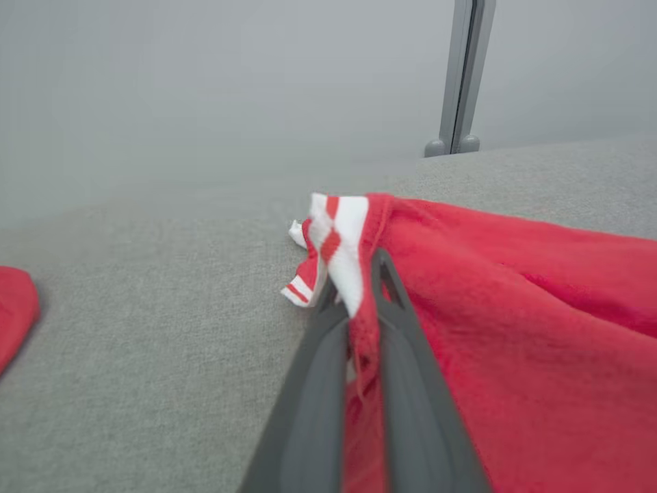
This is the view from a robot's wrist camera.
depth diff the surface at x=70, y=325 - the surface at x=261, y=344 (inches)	1.3
